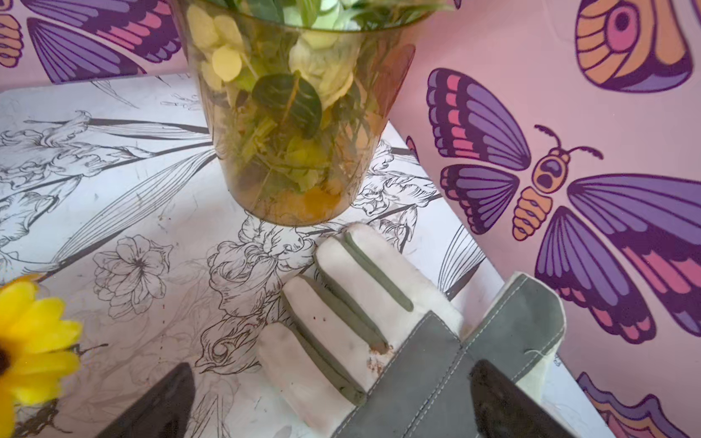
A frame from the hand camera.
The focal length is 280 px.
the amber vase near (289,123)/point (195,321) farther from lens:
point (195,321)
point-to-point distance the amber vase near (289,123)–the worktop near (67,214) (cm):
21.1
the worktop near (67,214) depth from viewpoint (cm):
22.0
more distant: point (495,171) or point (412,384):
point (495,171)
point (405,167) or point (459,382) farther away:
point (405,167)
distance camera to point (447,381) (cm):
20.6
lens-to-point (183,286) distance (cm):
21.0
